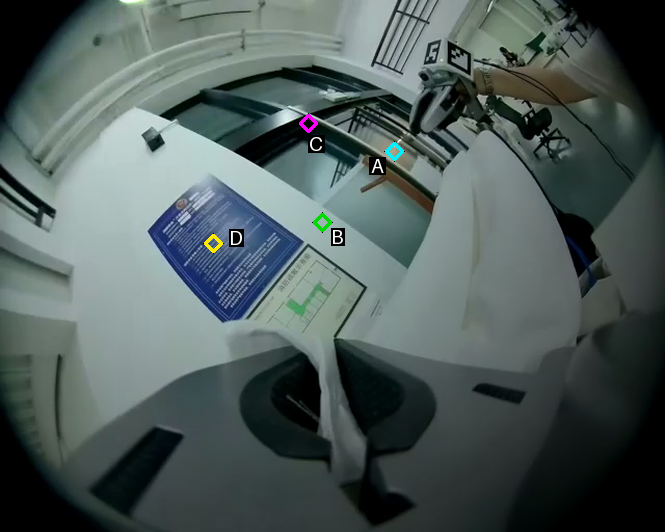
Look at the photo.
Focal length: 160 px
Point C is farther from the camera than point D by 76cm.
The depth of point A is 139cm.
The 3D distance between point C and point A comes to 91cm.
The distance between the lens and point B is 48cm.
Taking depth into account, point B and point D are 33cm apart.
